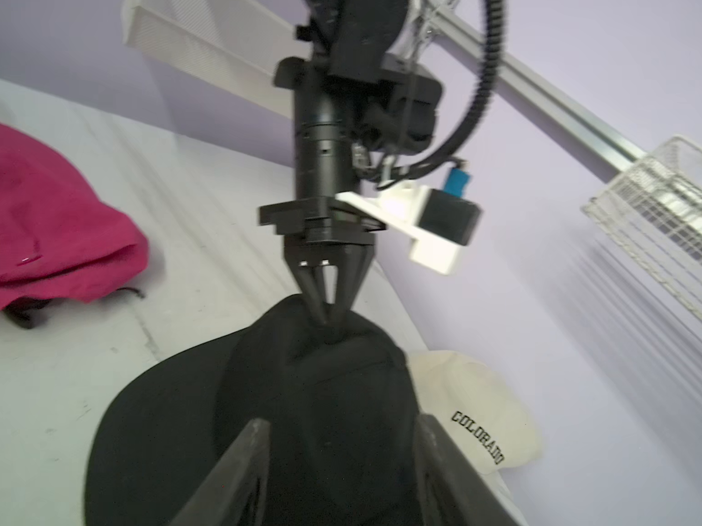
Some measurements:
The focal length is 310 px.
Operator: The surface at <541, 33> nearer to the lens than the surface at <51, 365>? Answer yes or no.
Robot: No
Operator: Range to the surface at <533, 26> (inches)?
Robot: Approximately 19.3 in
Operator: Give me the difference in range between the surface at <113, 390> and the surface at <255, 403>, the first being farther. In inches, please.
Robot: Approximately 1.8 in
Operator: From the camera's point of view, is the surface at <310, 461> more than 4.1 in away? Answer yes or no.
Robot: Yes
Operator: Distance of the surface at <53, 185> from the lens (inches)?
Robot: Approximately 11.3 in
